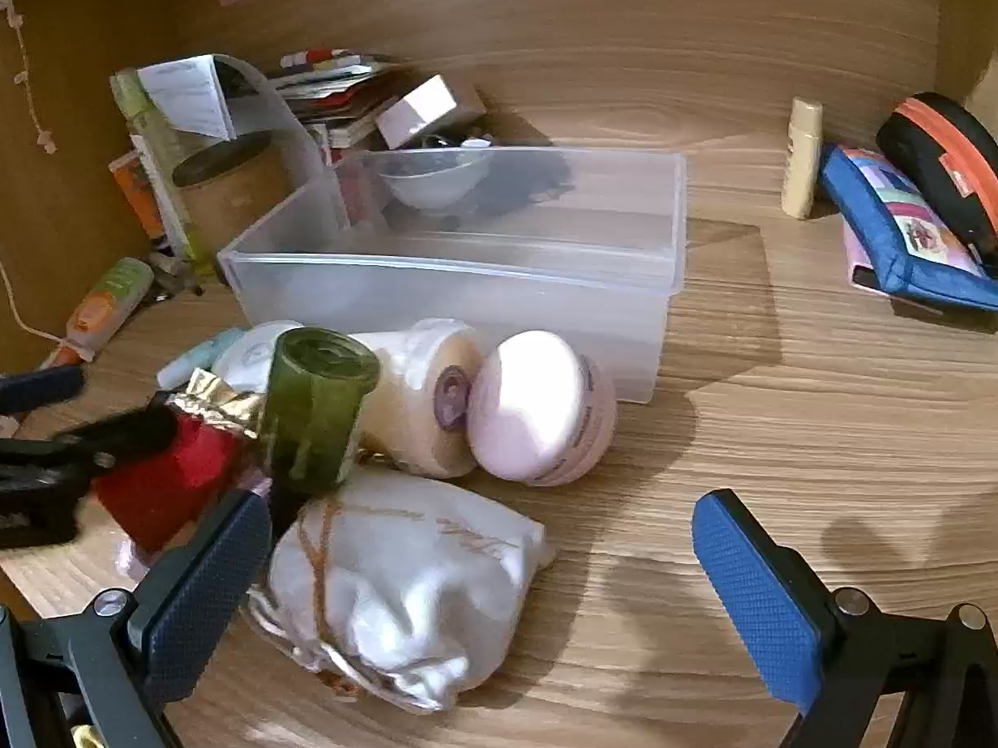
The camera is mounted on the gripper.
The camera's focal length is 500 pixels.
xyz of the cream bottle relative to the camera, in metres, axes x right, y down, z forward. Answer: (0.256, -0.157, 0.312)
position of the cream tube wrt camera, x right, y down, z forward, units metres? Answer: (-0.022, 0.018, 0.186)
